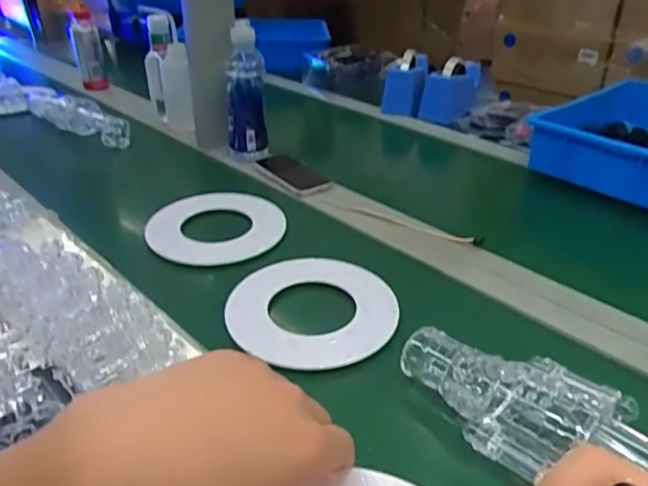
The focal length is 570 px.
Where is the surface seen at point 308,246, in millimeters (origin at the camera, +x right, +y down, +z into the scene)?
(-21, 5, 778)

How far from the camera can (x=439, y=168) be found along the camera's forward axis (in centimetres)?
126.1

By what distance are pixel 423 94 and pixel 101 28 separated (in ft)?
4.91

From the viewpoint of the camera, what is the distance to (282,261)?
73.9 centimetres

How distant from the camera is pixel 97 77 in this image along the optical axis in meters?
1.39

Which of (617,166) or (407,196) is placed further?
(407,196)

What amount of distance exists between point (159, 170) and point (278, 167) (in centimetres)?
26.6

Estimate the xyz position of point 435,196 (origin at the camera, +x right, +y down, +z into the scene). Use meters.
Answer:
(0.264, -0.109, 1.333)

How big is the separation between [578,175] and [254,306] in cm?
59.1

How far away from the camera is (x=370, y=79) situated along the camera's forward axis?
144.3 cm

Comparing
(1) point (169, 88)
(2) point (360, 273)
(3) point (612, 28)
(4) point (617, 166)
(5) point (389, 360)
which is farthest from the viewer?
(3) point (612, 28)

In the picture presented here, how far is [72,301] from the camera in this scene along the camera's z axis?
52.3 cm

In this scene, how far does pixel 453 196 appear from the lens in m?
1.29

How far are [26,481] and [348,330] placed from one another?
1.362 ft

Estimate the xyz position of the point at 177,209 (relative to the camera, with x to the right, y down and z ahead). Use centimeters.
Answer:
(-22.0, -5.1, 85.0)

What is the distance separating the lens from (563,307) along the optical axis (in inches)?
26.75

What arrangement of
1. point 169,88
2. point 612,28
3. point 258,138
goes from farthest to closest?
point 612,28, point 169,88, point 258,138

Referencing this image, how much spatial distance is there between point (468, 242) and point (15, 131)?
1042 millimetres

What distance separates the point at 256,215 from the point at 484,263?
0.33 m

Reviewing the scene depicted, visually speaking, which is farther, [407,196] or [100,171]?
[407,196]

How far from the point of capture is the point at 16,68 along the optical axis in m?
1.68

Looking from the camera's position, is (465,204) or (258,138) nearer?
(258,138)

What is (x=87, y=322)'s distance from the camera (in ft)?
1.61
